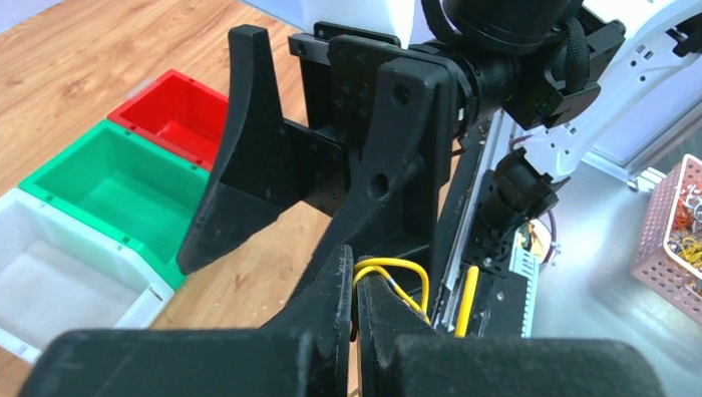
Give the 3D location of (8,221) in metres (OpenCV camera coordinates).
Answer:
(-0.339, 0.022, 0.428)

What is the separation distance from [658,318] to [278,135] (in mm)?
700

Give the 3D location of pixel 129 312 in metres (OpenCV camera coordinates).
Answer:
(-0.215, 0.111, 0.420)

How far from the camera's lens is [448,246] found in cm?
63.0

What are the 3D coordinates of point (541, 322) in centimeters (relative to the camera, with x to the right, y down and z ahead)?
(26.3, 17.1, 59.0)

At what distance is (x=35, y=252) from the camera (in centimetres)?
47.3

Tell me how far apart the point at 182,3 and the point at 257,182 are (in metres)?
0.72

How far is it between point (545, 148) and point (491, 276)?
0.640 ft

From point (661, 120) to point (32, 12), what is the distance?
1.07 meters

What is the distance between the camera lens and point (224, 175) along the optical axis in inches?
8.08

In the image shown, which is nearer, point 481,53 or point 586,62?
point 481,53

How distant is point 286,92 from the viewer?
0.73 metres

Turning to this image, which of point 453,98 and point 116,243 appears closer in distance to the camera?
point 453,98

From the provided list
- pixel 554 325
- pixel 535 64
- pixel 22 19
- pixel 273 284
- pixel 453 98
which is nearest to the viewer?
pixel 453 98

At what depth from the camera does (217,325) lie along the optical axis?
1.571ft

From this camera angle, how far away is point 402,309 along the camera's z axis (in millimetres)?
93

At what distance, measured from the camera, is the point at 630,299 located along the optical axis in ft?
2.16

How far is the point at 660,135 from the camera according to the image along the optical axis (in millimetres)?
779

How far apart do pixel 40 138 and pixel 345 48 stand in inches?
21.73

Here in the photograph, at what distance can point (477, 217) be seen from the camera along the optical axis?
0.66 m

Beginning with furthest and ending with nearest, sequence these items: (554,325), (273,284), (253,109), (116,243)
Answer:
(554,325) > (273,284) > (116,243) > (253,109)

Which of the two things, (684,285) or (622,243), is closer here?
(684,285)

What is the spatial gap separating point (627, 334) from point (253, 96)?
0.66 meters
